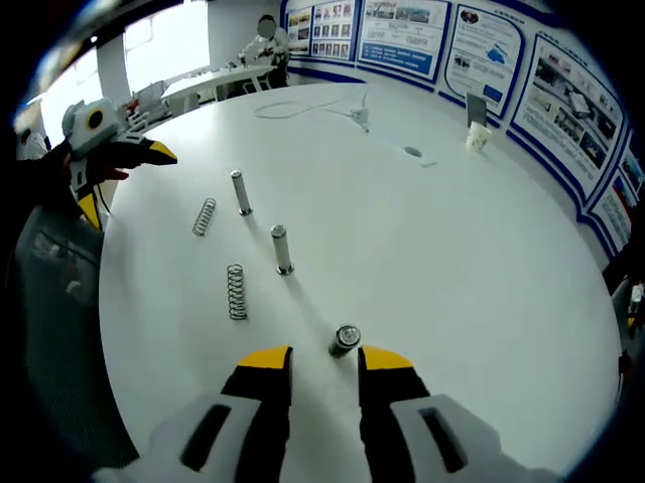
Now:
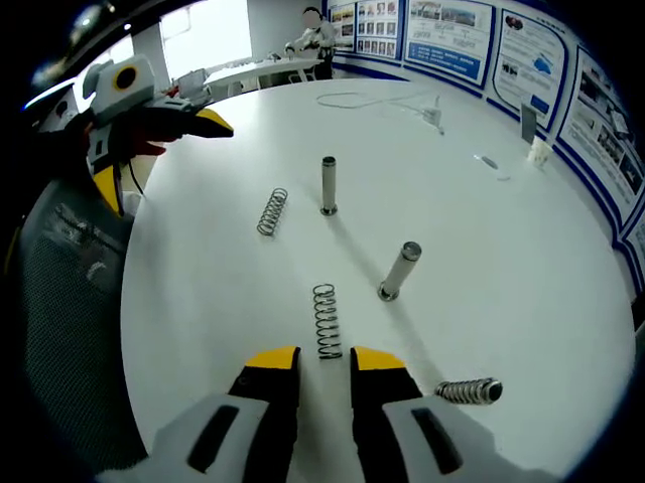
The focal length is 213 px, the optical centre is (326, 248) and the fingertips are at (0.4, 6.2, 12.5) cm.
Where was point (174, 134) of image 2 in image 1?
[135, 162]
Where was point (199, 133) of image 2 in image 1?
[152, 162]
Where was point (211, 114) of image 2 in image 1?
[160, 146]
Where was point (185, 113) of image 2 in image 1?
[142, 146]
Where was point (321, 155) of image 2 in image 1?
[255, 165]
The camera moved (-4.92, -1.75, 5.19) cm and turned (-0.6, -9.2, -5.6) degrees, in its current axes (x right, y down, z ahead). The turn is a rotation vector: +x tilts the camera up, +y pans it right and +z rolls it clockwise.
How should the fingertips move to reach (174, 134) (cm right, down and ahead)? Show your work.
In image 1: (135, 162)
Lens distortion: too large to triangulate
Depth ≈ 15.8 cm
Right of the camera ≈ -16.1 cm
Down from the camera ≈ -12.1 cm
From the fingertips = (right, down, depth) − fingertips = (-16.1, -12.1, 15.8) − (0.4, 6.2, 12.5) = (-16.5, -18.3, 3.3) cm
Would closing now pinch that exact spot? no
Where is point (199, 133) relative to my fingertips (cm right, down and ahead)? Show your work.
In image 1: (152, 162)
Lens distortion: too large to triangulate
Depth ≈ 16.0 cm
Right of the camera ≈ -12.6 cm
Down from the camera ≈ -11.5 cm
From the fingertips = (right, down, depth) − fingertips = (-12.6, -11.5, 16.0) − (0.4, 6.2, 12.5) = (-13.0, -17.7, 3.5) cm
Would closing now pinch that exact spot? no
